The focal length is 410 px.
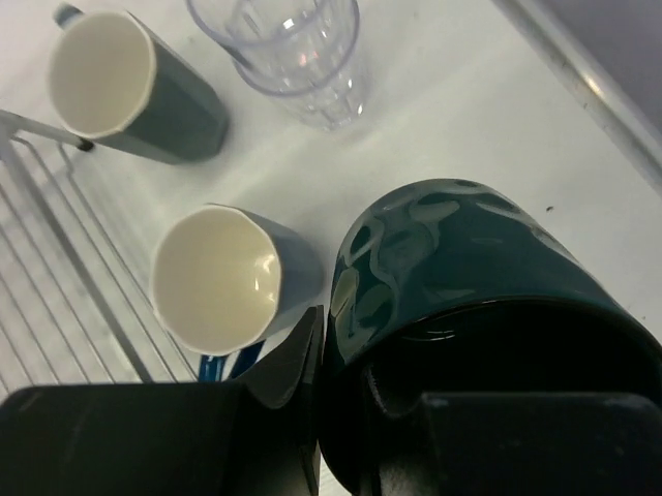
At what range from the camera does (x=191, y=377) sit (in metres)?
0.348

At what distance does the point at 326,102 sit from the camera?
0.933ft

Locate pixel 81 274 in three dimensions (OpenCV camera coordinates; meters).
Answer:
(-0.243, 0.019, 0.379)

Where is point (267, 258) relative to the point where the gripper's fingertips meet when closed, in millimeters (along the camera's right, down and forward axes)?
(-57, -14, 185)

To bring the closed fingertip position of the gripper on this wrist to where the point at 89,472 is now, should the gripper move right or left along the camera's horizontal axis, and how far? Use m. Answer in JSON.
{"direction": "left", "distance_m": 0.017}

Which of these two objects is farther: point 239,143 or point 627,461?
point 239,143

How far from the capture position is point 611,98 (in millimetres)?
284

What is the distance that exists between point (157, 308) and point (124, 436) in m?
0.217

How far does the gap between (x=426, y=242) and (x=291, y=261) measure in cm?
14.0

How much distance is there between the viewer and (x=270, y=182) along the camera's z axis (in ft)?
1.104

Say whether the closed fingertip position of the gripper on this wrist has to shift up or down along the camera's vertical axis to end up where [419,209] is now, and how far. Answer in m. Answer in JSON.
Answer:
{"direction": "up", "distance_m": 0.031}

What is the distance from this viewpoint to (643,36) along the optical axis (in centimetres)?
27.8

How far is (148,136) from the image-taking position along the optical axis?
0.264 m

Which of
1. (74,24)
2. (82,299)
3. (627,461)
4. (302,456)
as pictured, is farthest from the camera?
(82,299)

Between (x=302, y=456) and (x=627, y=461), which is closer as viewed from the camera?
(x=627, y=461)

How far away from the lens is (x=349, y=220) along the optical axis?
320 millimetres

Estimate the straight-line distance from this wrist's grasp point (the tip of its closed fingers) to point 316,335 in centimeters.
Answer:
3.6

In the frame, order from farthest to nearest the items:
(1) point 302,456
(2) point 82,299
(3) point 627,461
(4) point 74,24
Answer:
(2) point 82,299, (4) point 74,24, (1) point 302,456, (3) point 627,461

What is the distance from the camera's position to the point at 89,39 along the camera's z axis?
0.257 metres

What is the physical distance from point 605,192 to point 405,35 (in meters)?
0.187

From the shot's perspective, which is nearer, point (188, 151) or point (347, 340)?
point (347, 340)

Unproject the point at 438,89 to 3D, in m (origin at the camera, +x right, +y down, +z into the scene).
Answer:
(0.075, -0.125, 0.306)

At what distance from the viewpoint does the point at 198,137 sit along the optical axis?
304mm

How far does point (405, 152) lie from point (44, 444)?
30.4 centimetres

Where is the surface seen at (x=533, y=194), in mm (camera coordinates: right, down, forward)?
(139, -43, 290)

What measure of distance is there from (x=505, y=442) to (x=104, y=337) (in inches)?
16.31
